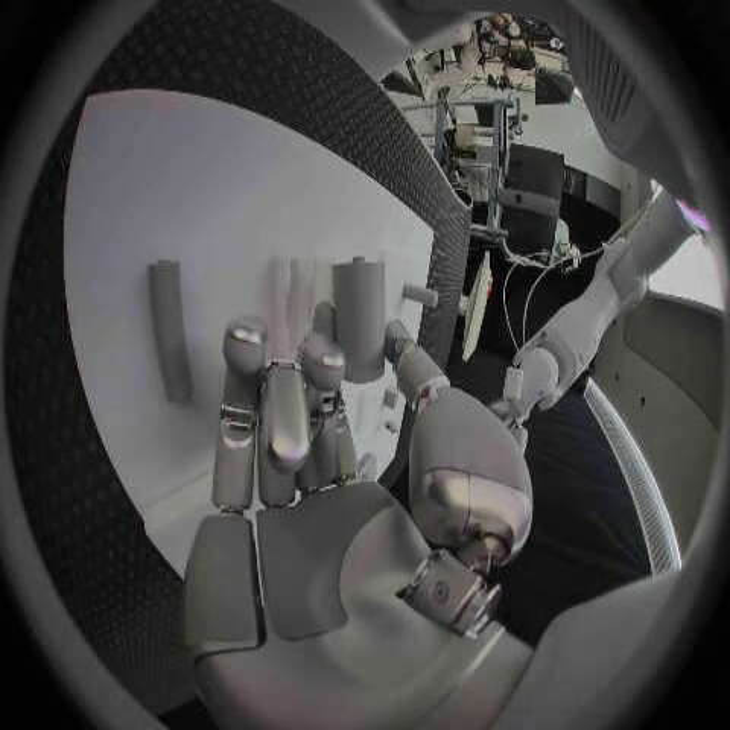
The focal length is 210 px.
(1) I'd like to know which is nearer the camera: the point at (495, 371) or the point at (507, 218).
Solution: point at (507, 218)
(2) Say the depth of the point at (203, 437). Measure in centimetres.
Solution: 9.8
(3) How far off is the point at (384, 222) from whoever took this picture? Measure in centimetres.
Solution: 18.5
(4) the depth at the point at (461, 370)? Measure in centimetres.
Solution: 203.9
